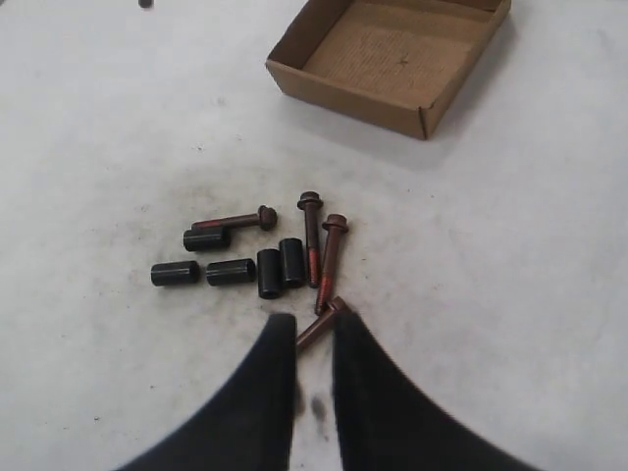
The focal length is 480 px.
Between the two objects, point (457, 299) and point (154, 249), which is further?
point (154, 249)

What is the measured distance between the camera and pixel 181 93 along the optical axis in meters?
0.49

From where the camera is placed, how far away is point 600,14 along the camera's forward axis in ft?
1.27

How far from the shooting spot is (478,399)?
0.930ft

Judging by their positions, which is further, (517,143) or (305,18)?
(305,18)

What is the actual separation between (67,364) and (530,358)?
13.10 inches

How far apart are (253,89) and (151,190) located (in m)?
0.13

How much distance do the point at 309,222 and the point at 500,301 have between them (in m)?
0.14

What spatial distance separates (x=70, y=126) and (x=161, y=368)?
30.0 centimetres

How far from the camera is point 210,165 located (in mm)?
430

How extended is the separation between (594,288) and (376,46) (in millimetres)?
269

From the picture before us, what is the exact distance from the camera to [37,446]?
0.35 meters

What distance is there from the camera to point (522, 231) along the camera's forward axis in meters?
0.32

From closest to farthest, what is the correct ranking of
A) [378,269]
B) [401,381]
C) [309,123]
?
[401,381] → [378,269] → [309,123]

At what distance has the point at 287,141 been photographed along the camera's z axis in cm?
41.7

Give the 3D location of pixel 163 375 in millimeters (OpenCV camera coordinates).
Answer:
(-109, 117, 348)

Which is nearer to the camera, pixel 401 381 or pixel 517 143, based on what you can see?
pixel 401 381

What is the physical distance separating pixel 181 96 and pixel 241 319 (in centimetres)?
24.9

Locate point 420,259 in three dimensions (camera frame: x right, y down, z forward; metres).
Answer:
(0.073, 0.032, 0.334)

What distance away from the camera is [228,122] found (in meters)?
0.45

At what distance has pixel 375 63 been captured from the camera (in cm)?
42.9

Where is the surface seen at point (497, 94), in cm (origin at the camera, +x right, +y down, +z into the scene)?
(14.4, -9.3, 38.0)

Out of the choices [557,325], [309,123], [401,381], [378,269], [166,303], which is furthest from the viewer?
[309,123]
